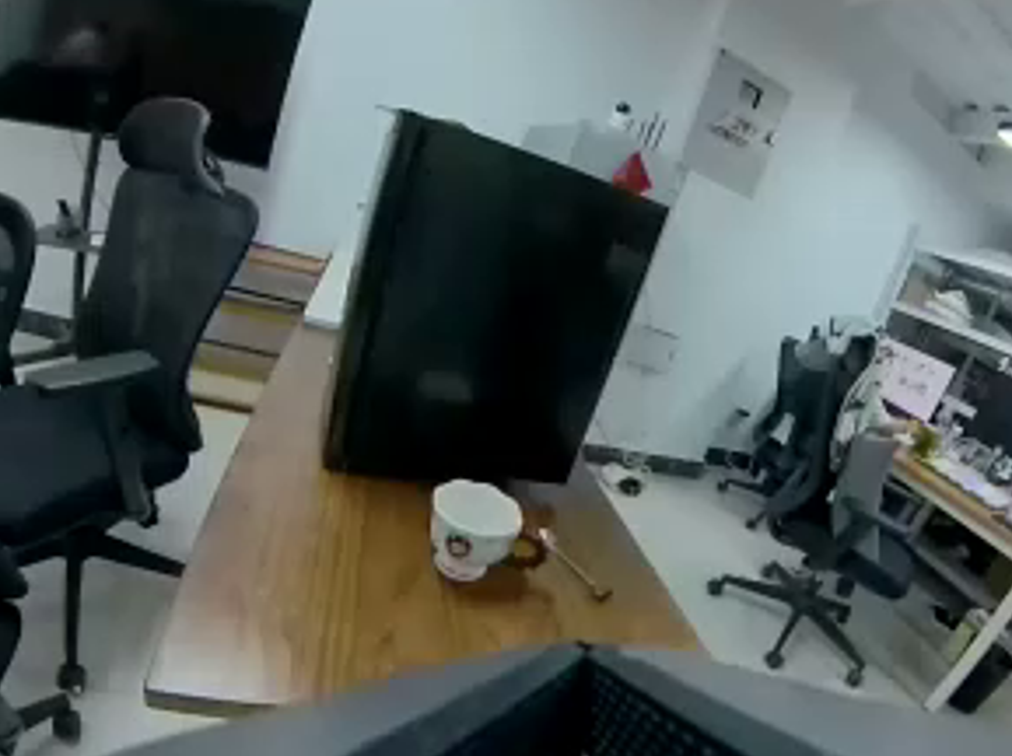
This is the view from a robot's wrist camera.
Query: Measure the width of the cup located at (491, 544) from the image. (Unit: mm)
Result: About 111mm, judging by the image.
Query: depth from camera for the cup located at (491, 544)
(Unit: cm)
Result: Roughly 56.5cm.
